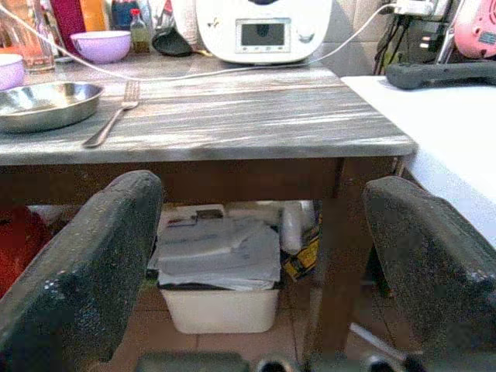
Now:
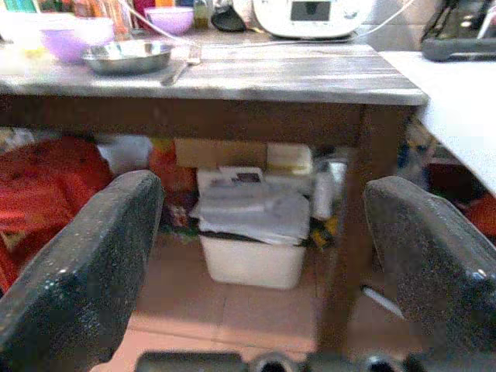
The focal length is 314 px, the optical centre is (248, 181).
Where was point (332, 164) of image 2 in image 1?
hidden
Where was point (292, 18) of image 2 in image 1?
[243, 43]
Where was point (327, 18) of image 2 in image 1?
[282, 42]
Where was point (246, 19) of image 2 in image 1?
[192, 41]
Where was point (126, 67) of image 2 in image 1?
[39, 123]
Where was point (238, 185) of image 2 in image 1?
[198, 223]
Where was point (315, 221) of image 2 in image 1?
[285, 254]
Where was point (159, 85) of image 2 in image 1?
[83, 148]
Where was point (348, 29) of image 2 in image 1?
[305, 53]
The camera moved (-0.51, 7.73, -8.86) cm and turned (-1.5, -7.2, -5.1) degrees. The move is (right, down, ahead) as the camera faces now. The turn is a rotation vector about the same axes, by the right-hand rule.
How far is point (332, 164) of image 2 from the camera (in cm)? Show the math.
Match in image 1: hidden, so can't triangulate
Estimated depth ~ 105.7 cm
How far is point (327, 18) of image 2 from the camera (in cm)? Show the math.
Match in image 1: (282, 42)
Lens distortion: small
With the camera's turn undone = (282, 42) rotated by (1.5, 7.2, 5.1) degrees = (337, 34)
Shift in y = 34 - 18 = 16 px
Pixels from centre = 34 - 181 = -147 px
Depth = (focal length * move down - pixels from centre * move ahead) / shift = (314 * 7.73 - (-147) * (-8.86)) / 16 = (2427.22 - 1302.42) / 16 = 1124.8 / 16 = 70.3 cm
